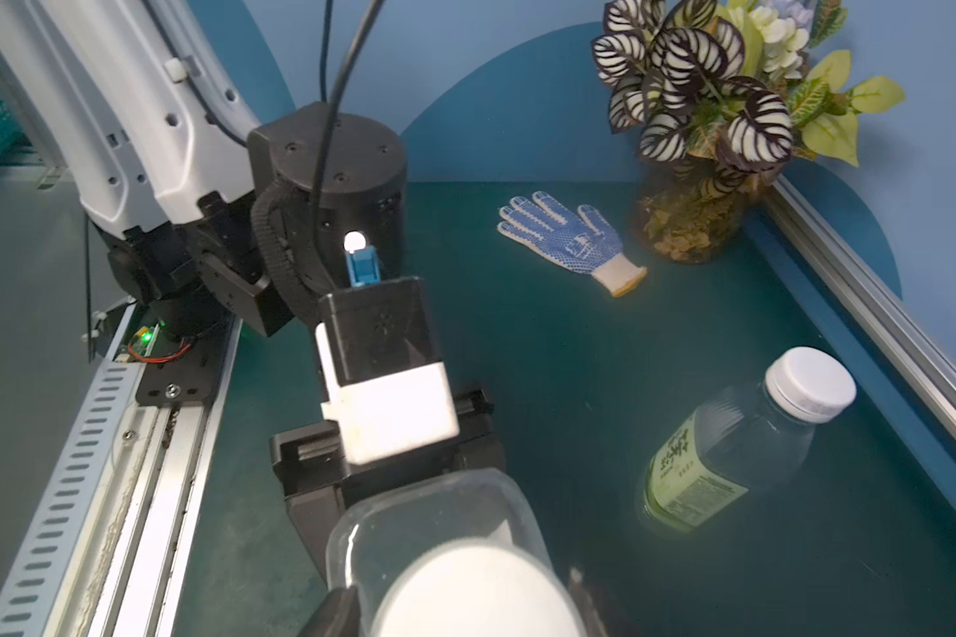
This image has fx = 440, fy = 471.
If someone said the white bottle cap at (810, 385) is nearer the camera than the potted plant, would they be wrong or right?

Right.

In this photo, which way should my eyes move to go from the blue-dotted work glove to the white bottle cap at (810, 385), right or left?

Right.

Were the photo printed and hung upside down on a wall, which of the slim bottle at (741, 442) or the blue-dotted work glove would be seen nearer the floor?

The blue-dotted work glove.

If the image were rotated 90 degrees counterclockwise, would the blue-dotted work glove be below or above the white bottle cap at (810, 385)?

Below.

